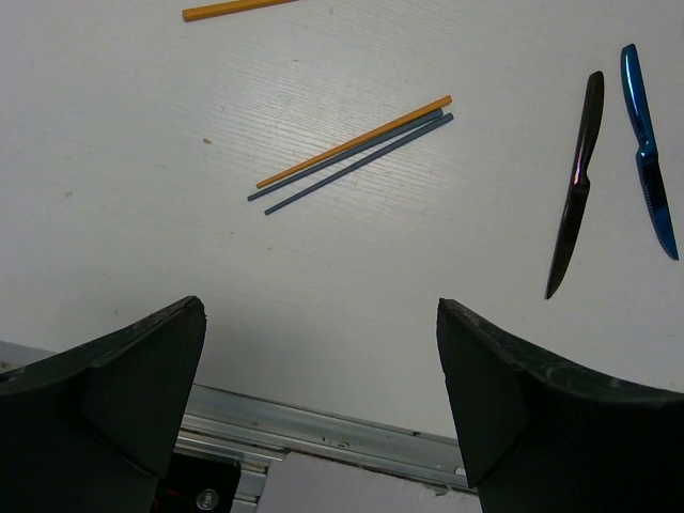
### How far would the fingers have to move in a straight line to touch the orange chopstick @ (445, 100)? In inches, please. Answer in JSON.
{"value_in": 11.5}

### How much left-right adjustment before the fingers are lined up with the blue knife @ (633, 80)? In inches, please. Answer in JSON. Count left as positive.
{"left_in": -11.2}

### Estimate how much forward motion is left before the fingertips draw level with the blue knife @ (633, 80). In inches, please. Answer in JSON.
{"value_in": 11.8}

